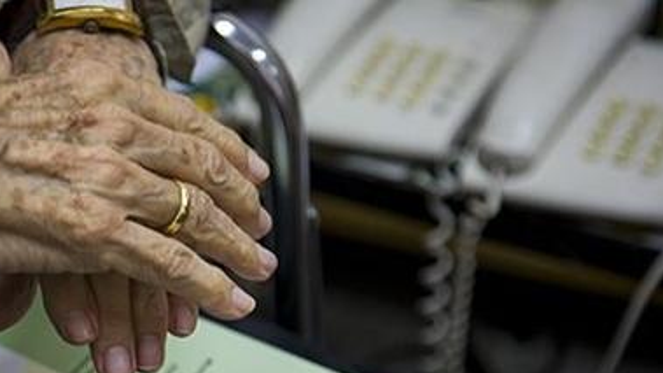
depth of the coiled phone cord near (452, 274) (mm):
1394
distance camera to the chrome metal tube near (284, 174) (mm):
946
